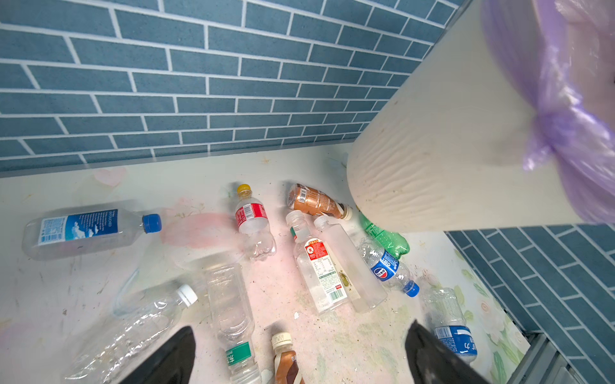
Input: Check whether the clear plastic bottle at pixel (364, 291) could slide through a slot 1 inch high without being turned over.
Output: nope
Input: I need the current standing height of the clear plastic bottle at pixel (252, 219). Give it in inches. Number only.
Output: 2.5
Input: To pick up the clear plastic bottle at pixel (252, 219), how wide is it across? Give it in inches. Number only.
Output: 2.3
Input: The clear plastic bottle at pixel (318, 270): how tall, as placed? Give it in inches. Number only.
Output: 2.4
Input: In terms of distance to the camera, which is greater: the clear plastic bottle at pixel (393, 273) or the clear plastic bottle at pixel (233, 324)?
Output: clear plastic bottle at pixel (393, 273)
